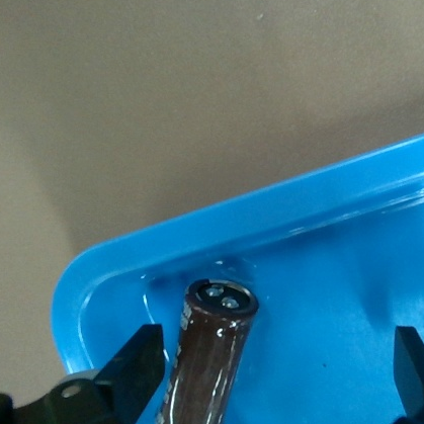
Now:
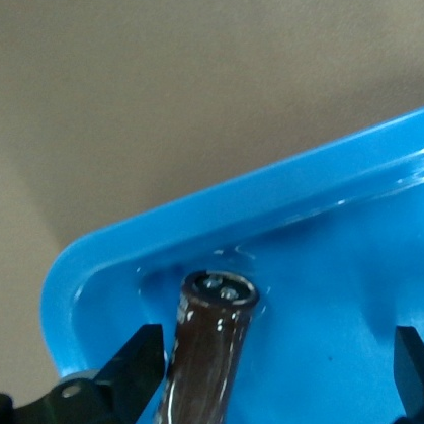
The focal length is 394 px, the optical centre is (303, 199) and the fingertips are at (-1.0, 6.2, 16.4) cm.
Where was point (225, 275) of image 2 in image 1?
[226, 284]
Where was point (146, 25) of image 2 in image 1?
[156, 45]
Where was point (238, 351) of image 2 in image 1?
[237, 357]
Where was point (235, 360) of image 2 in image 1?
[234, 365]
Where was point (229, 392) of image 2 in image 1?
[228, 395]
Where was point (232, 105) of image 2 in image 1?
[236, 123]
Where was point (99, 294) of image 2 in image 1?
[107, 299]
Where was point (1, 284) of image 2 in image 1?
[12, 285]
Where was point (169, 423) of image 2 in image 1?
out of view
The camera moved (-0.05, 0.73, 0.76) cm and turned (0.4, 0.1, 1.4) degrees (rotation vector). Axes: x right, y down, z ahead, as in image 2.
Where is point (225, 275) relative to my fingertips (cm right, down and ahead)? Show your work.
Same point in image 1: (226, 284)
Lens distortion: small
Without the rotation = (226, 284) rotated by (-0.4, -0.1, -1.4) degrees = (227, 289)
Shift in y = 289 - 275 = 14 px
Pixels from centre = 289 - 199 = 90 px
Depth = (focal length * move down - pixels from centre * move ahead) / shift = (394 * 0.73 - 90 * 0.76) / 14 = (287.62 - 68.4) / 14 = 219.22 / 14 = 15.7 cm
Right of the camera = (x - centre x) * depth / focal length = (225 - 303) * 15.7 / 394 = -3.1 cm
Down from the camera = (y - centre y) * depth / focal length = (275 - 199) * 15.7 / 394 = 3.0 cm
From the fingertips = (right, down, depth) - fingertips = (-3.1, 3.0, 15.7) - (-1.0, 6.2, 16.4) = (-2.1, -3.2, -0.7) cm
Is that point where the fingertips would close? no
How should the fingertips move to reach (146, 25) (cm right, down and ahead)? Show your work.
Same point in image 1: (156, 45)
Lens distortion: small
Without the rotation = (156, 45) rotated by (-0.4, -0.1, -1.4) degrees = (152, 52)
Shift in y = 52 - 25 = 27 px
Pixels from centre = 52 - 199 = -147 px
Depth = (focal length * move down - pixels from centre * move ahead) / shift = (394 * 0.73 - (-147) * 0.76) / 27 = (287.62 - (-111.72)) / 27 = 399.34 / 27 = 14.8 cm
Right of the camera = (x - centre x) * depth / focal length = (146 - 303) * 14.8 / 394 = -5.9 cm
Down from the camera = (y - centre y) * depth / focal length = (25 - 199) * 14.8 / 394 = -6.5 cm
From the fingertips = (right, down, depth) - fingertips = (-5.9, -6.5, 14.8) - (-1.0, 6.2, 16.4) = (-4.9, -12.7, -1.6) cm
Is that point where the fingertips would close? no
